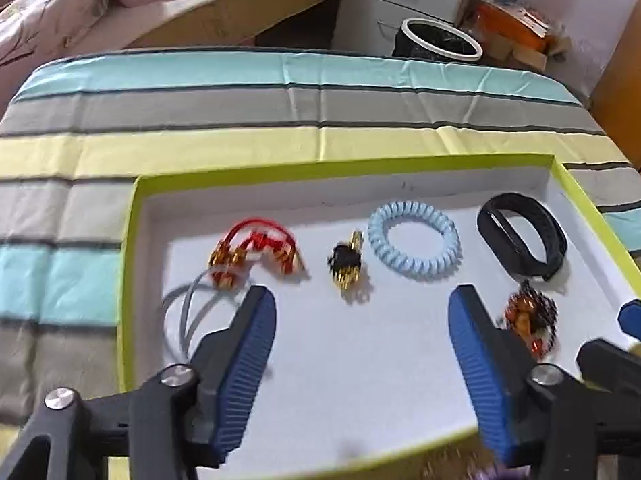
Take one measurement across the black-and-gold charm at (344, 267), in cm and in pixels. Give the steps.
Actual span: about 2.5 cm
Edges: (344, 291), (345, 241)
Span in the image = sqrt((345 - 344)^2 + (291 - 241)^2) = 50 px
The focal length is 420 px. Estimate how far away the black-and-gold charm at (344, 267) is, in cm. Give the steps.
Distance = focal length * actual span / span in the image = 420 * 2.5 / 50 = 21.0 cm
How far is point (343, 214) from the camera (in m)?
0.24
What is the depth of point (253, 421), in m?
0.15
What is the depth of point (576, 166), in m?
0.34
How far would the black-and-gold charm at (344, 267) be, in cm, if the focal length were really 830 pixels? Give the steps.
Distance = focal length * actual span / span in the image = 830 * 2.5 / 50 = 41.5 cm
